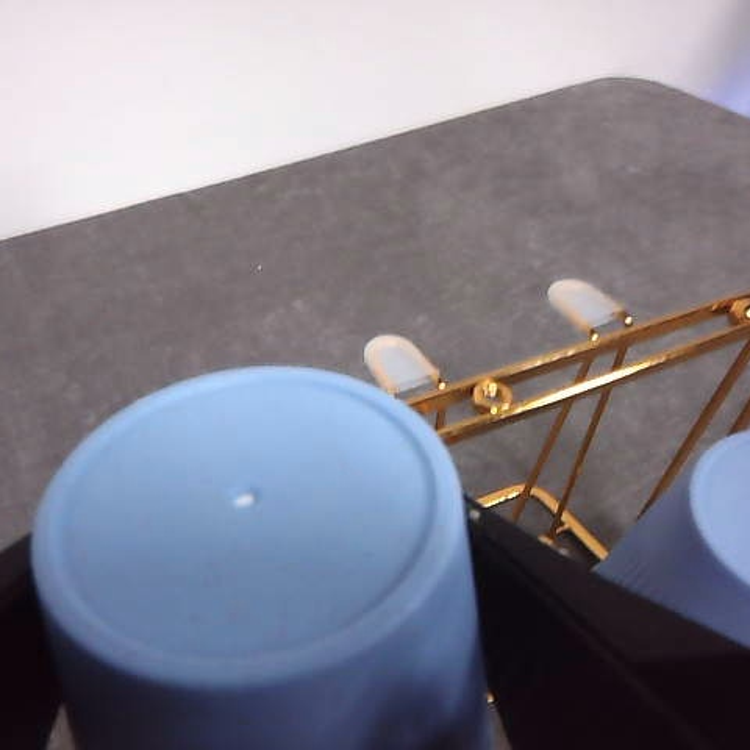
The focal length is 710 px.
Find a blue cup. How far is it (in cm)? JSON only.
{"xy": [253, 561], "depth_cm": 8.7}
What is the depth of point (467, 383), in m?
0.207
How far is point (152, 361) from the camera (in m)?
0.485
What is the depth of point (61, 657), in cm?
8.9
